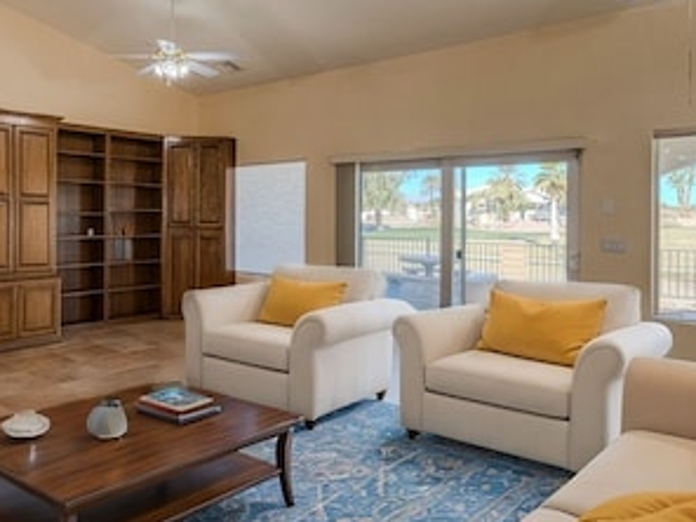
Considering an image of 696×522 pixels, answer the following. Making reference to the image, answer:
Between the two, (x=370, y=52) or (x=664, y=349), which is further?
(x=370, y=52)

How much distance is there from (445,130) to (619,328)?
274 cm

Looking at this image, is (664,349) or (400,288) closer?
(664,349)

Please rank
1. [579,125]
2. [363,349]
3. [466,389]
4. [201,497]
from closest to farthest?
[201,497], [466,389], [363,349], [579,125]

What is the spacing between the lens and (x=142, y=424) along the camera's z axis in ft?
8.50

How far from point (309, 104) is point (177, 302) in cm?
285

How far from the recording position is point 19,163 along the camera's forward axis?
525 cm

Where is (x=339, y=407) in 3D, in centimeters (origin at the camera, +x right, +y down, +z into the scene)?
(-10, 93, 408)

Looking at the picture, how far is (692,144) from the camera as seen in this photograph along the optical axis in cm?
506

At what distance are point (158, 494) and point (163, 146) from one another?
537cm

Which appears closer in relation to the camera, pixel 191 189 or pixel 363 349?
pixel 363 349

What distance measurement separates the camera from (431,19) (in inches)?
208

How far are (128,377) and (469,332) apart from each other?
253 cm

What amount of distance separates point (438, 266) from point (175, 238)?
10.3 ft

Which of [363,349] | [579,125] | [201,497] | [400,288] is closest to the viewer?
[201,497]

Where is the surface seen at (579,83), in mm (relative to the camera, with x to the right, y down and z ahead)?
(1753, -1432, 5285)

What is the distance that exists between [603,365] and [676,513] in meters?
2.09

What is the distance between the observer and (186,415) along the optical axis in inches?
105

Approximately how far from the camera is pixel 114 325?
21.9ft

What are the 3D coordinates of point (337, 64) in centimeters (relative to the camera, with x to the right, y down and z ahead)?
(-16, -205, 638)

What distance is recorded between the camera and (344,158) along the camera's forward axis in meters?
6.50

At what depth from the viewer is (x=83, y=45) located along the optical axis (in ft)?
20.3

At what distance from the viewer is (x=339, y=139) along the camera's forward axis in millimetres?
6583
